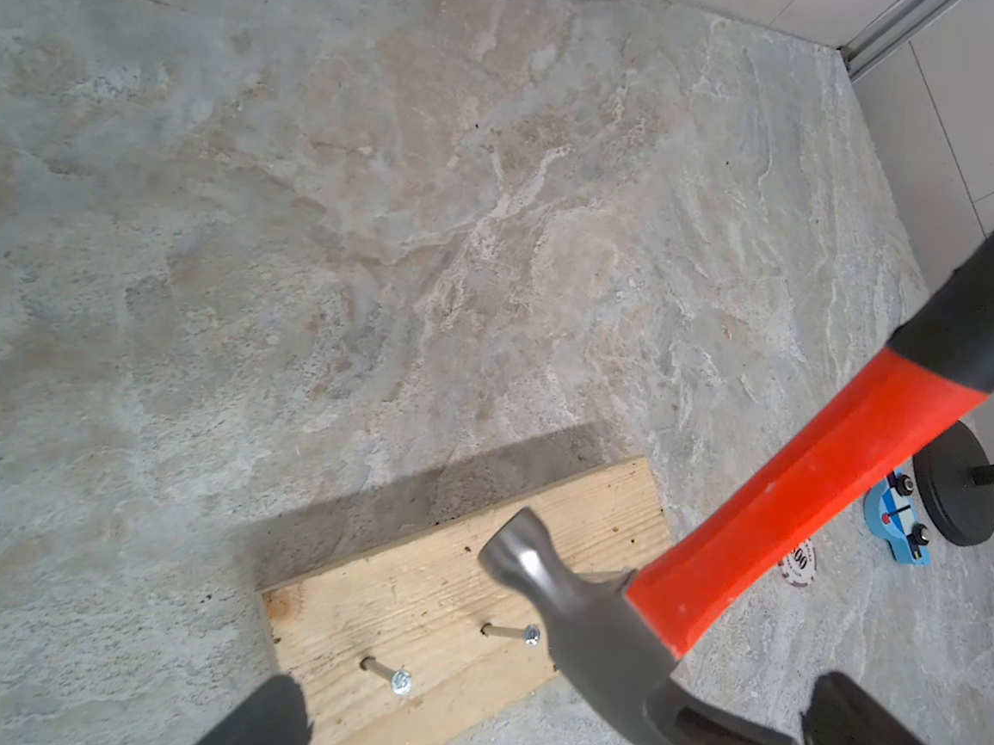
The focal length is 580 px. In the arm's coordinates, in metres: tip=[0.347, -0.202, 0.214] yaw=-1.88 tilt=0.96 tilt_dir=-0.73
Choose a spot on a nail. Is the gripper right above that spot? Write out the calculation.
Nail: pixel (397, 678)
Spot straight below the gripper: (349, 645)
Offset right in the picture ≈ 0.013 m
Offset up in the picture ≈ -0.009 m
Picture right, in the arm's axes = (cos(yaw), sin(yaw)) = (cos(-1.88), sin(-1.88)) = (-0.304, -0.953)
Picture up, in the arm's axes = (-sin(yaw), cos(yaw)) = (0.953, -0.304)
Move = offset right * picture right + offset up * picture up = 0.013 * (-0.304, -0.953) + (-0.009) * (0.953, -0.304) = (-0.013, -0.010) m
Target = tip + move = (0.347, -0.202) + (-0.013, -0.010) = (0.334, -0.212) m
Distance to move = sqrt((-0.013)^2 + (-0.010)^2) = 0.016 m
Lined up (within 0.02 m)? 0.016 < 0.02, so yes
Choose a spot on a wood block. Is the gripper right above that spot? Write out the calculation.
Wood block: pixel (403, 606)
Spot straight below the gripper: (349, 645)
Offset right in the picture ≈ 0.019 m
Offset up in the picture ≈ 0.013 m
Picture right, in the arm's axes = (cos(yaw), sin(yaw)) = (cos(-1.88), sin(-1.88)) = (-0.304, -0.953)
Picture up, in the arm's axes = (-sin(yaw), cos(yaw)) = (0.953, -0.304)
Move = offset right * picture right + offset up * picture up = 0.019 * (-0.304, -0.953) + 0.013 * (0.953, -0.304) = (0.007, -0.022) m
Target = tip + move = (0.347, -0.202) + (0.007, -0.022) = (0.354, -0.224) m
Distance to move = sqrt(0.007^2 + (-0.022)^2) = 0.023 m
Lined up (within 0.02 m)? 0.023 >= 0.02, so no
